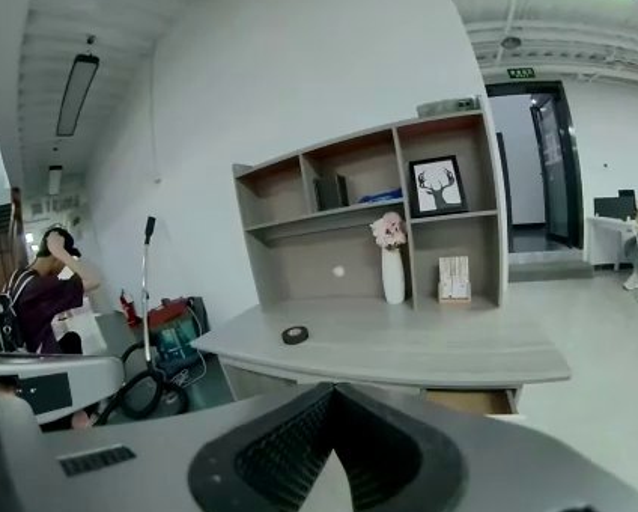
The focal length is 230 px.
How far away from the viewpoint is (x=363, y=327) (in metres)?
0.608

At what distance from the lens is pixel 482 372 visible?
12.67 inches

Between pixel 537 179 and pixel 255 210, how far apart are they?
3946mm

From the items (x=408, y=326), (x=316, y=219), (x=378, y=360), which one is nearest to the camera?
(x=378, y=360)

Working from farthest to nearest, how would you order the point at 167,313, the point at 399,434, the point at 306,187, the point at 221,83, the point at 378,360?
the point at 167,313 > the point at 221,83 > the point at 306,187 > the point at 378,360 > the point at 399,434

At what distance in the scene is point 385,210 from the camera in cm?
75.1

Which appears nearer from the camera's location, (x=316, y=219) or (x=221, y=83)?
(x=316, y=219)

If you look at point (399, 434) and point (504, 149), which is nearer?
point (399, 434)

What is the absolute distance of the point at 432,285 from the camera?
0.734 meters

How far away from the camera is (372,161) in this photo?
2.482 ft

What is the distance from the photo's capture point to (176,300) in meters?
1.386

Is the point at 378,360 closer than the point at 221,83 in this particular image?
Yes

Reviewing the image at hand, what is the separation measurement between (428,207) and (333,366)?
1.679 feet

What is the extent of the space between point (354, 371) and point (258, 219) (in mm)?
748

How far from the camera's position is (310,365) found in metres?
0.477

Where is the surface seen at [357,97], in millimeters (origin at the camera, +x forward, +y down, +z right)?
(742, -585, 133)

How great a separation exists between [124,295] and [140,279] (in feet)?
2.503

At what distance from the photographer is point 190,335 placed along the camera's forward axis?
1.369m

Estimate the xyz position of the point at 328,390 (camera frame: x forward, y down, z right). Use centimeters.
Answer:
(9.4, 6.2, 0.4)

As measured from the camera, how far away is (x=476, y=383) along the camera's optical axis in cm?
30.8

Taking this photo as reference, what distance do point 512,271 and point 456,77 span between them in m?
2.757

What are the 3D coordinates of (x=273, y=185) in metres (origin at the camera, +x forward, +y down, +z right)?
(0.956, -0.301, -0.198)

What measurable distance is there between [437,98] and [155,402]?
1773 millimetres
